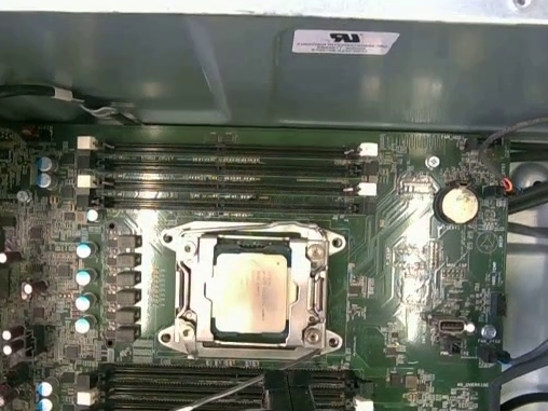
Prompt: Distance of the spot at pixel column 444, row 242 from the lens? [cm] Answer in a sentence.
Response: Looking through the camera, the spot at pixel column 444, row 242 is about 24.1 cm away.

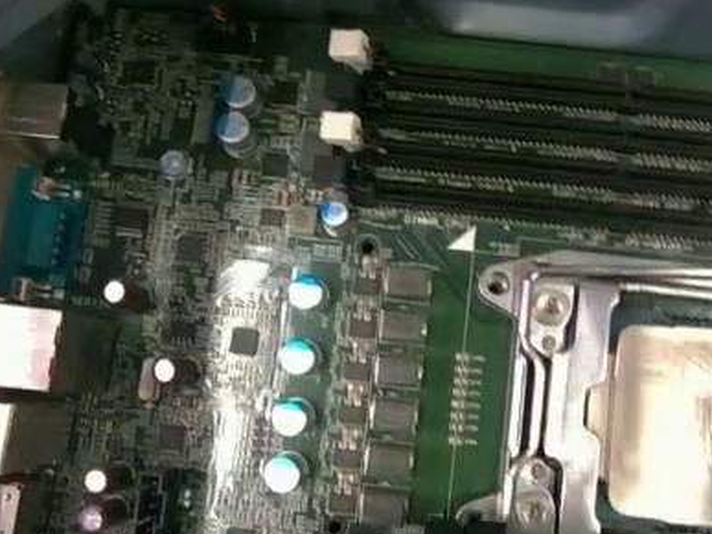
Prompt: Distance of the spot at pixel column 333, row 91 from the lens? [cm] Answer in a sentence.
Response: Looking through the camera, the spot at pixel column 333, row 91 is about 16.6 cm away.

